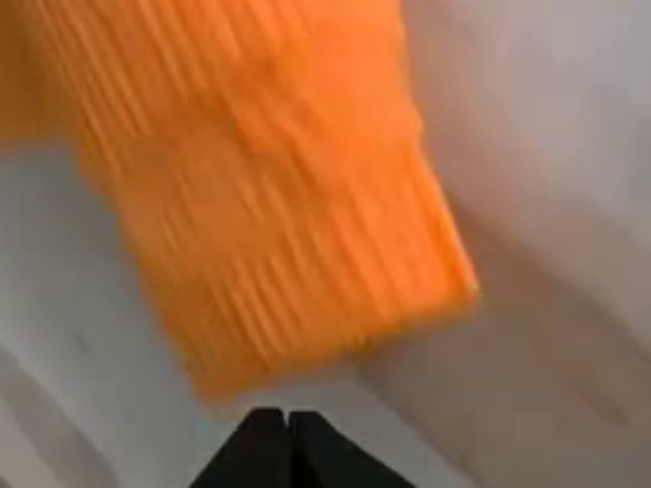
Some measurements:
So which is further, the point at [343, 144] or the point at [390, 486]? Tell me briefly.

Looks like the point at [343, 144].

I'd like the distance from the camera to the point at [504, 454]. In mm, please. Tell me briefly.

Looks like 112 millimetres.

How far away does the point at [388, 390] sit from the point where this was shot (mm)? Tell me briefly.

Close to 118 millimetres.

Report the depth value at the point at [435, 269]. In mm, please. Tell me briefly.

109 millimetres.

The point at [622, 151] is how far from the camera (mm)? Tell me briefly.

Looks like 106 millimetres.

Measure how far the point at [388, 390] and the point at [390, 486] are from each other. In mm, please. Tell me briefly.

38 millimetres

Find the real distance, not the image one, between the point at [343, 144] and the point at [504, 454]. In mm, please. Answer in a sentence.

It's about 48 millimetres.

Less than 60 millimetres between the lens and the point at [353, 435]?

no

